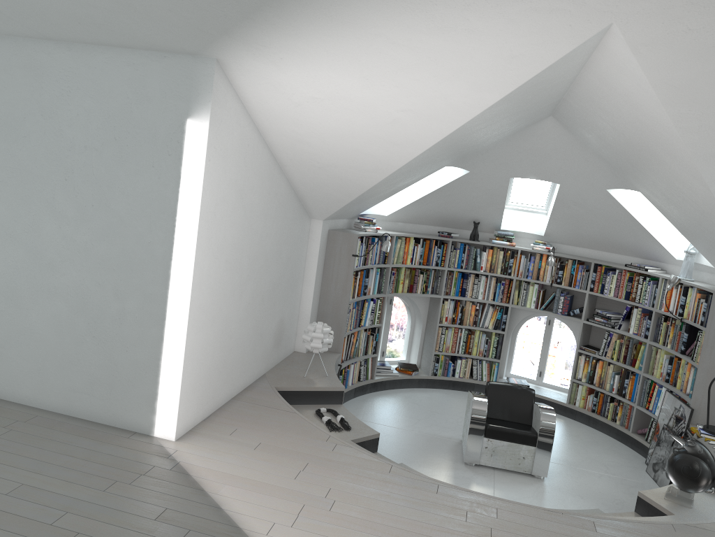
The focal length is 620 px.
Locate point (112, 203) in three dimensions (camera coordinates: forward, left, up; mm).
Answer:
(4258, 1684, 321)

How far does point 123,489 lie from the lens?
3.62m

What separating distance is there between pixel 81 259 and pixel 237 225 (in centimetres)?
112

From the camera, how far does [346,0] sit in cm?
320

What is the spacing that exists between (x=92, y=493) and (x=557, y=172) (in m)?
5.62

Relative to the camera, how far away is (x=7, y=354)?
14.9 feet

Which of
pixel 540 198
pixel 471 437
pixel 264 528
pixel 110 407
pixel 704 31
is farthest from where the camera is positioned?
pixel 540 198

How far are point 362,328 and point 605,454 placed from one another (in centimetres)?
309

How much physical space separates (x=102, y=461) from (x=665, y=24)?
13.1 ft

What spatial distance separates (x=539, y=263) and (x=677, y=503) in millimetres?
3818

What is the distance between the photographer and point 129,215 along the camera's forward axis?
4236 mm

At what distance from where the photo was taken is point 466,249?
826cm

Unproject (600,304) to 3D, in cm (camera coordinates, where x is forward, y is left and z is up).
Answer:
(801, -315, -71)

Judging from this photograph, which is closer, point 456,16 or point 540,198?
point 456,16

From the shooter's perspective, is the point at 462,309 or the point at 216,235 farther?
the point at 462,309

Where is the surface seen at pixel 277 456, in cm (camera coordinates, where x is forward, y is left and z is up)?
(428, 55, -143)

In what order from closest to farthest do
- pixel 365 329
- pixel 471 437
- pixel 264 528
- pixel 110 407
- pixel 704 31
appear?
1. pixel 704 31
2. pixel 264 528
3. pixel 110 407
4. pixel 471 437
5. pixel 365 329

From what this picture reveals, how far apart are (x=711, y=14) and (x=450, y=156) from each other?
3243 mm

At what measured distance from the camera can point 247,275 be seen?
16.8ft

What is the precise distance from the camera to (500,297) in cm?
833

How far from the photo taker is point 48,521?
126 inches

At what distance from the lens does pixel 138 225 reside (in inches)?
166

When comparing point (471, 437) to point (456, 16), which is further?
point (471, 437)
